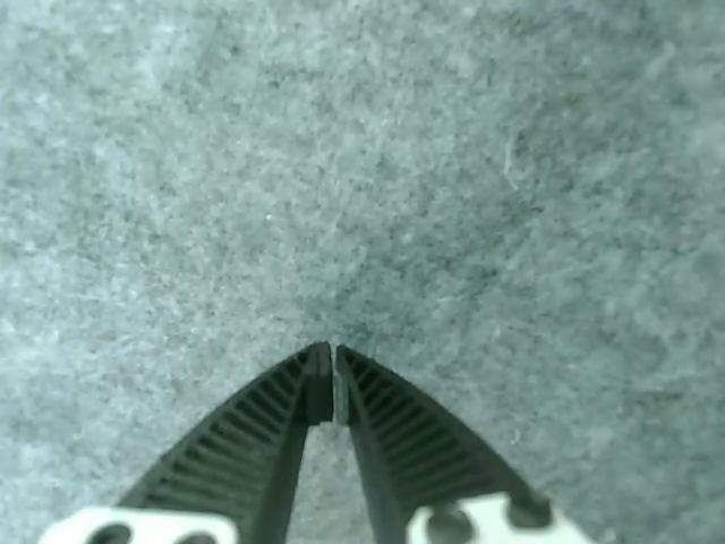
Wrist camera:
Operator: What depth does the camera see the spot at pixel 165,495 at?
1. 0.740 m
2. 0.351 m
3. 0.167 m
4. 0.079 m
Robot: 4
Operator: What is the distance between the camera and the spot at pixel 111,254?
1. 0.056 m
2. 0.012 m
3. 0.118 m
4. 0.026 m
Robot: 3
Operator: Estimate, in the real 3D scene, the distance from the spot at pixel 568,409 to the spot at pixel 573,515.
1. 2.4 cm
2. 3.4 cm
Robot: 2
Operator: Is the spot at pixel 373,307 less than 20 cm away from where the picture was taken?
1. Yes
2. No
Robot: 1
